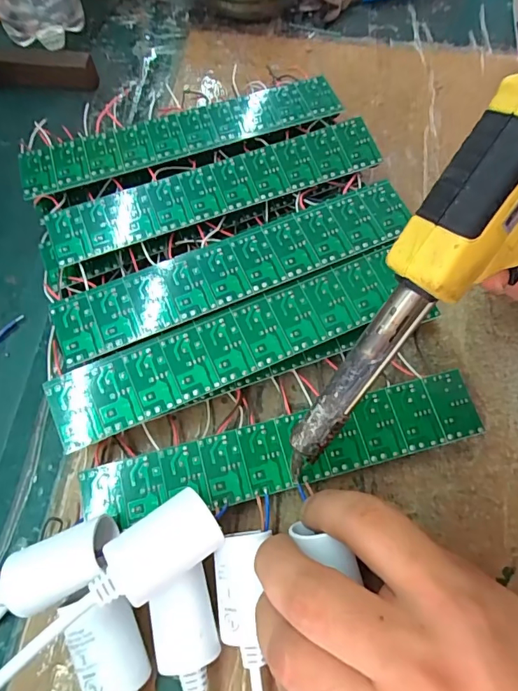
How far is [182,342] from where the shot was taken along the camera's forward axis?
0.775 ft

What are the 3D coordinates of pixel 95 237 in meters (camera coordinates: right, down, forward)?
(-0.095, -0.063, 0.262)

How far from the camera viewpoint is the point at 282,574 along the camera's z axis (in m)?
0.162

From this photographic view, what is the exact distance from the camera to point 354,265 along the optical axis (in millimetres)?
252

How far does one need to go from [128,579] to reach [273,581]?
6.0cm

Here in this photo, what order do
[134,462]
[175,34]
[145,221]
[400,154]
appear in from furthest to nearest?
1. [175,34]
2. [400,154]
3. [145,221]
4. [134,462]

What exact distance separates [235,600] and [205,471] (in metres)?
0.059

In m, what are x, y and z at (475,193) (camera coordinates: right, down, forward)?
(0.076, -0.053, 0.159)

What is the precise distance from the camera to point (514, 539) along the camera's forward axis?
0.746ft

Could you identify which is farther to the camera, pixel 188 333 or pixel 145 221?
pixel 145 221

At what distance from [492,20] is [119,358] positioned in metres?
0.403

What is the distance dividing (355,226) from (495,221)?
0.103 m

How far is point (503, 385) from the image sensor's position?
256mm

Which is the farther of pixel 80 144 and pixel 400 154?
pixel 400 154

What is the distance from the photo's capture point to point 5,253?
29.4 centimetres

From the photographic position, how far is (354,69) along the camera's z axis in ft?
1.146

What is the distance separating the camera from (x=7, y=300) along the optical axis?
0.922 ft

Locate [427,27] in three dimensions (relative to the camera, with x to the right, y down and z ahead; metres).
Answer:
(0.138, -0.261, 0.370)

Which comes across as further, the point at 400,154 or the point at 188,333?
the point at 400,154

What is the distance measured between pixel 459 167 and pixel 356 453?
138 millimetres

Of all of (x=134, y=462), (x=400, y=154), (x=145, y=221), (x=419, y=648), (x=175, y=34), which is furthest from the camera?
(x=175, y=34)

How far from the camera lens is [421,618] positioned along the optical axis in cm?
15.2

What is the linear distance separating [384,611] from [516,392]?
15.9 centimetres
